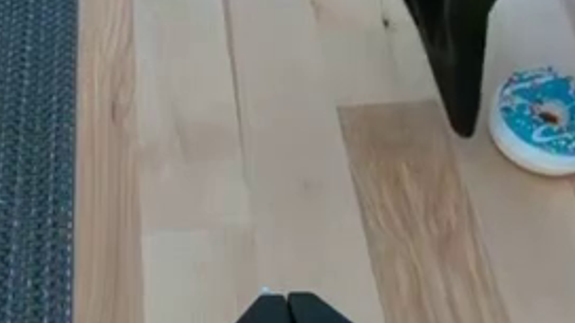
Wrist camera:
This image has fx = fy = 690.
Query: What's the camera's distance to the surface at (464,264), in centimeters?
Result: Roughly 26.8 centimeters.
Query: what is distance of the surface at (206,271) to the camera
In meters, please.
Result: Roughly 0.257 meters.
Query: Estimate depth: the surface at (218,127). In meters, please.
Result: Roughly 0.297 meters.
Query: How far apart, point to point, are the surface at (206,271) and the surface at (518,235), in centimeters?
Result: Roughly 12.5 centimeters.
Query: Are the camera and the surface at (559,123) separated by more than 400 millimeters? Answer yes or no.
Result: No.
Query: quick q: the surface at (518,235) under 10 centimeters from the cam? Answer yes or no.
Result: No.
